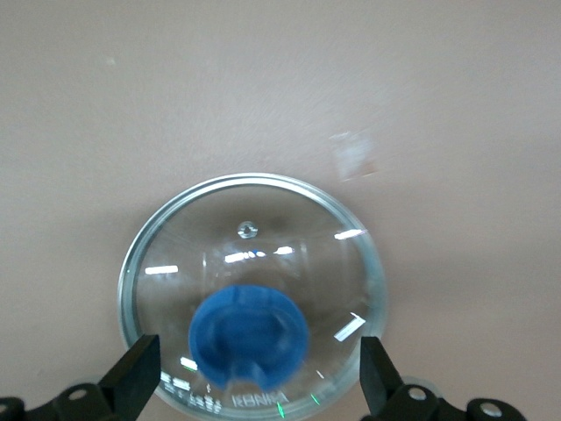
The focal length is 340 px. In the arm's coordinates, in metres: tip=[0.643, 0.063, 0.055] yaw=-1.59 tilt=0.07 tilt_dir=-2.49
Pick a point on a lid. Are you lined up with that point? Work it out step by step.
Lid: pixel (254, 275)
Where the gripper would land: (262, 320)
Error right in the image ≈ -0.005 m
Error up in the image ≈ 0.013 m
Image right, in the arm's axes = (cos(yaw), sin(yaw)) = (cos(-1.59), sin(-1.59)) = (-0.019, -1.000)
Image up, in the arm's axes = (-sin(yaw), cos(yaw)) = (1.000, -0.019)
Move = error right · image right + error up · image up = -0.005 · (-0.019, -1.000) + 0.013 · (1.000, -0.019) = (0.013, 0.005) m
Goal = tip + move = (0.643, 0.063) + (0.013, 0.005) = (0.656, 0.068) m
Length of the move = √(0.013² + 0.005²) = 0.014 m
Lined up (within 0.02 m)? 0.014 < 0.02, so yes
